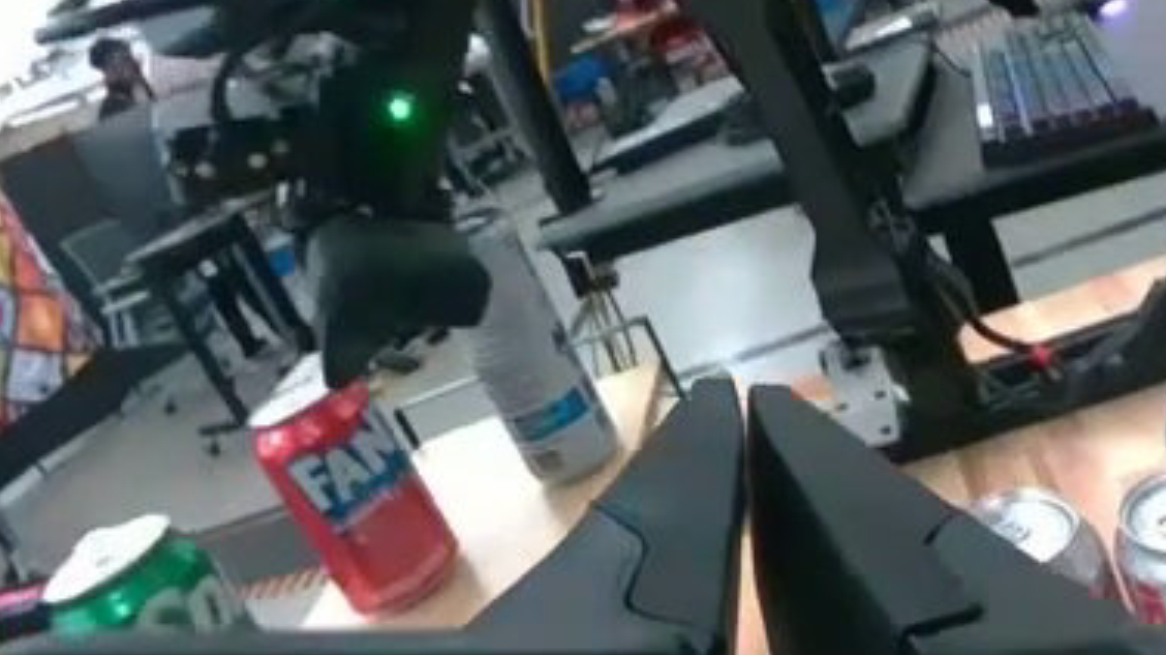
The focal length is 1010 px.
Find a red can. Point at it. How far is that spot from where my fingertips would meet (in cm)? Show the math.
Where the fingertips would meet: at (744, 424), depth ≈ 11.0 cm
Red can: at (336, 457), depth ≈ 49.7 cm
Ahead = object depth − fingertip depth = 49.7 − 11.0 = 38.7 cm
Right of the fingertips ≈ -16.6 cm
Down from the fingertips ≈ 8.5 cm
Total distance = √(ahead² + right² + down²) = √(38.7² + (-16.6)² + 8.5²) = 43.0 cm
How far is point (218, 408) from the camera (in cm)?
487.7
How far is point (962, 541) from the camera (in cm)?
6.9
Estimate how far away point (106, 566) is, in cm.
39.9
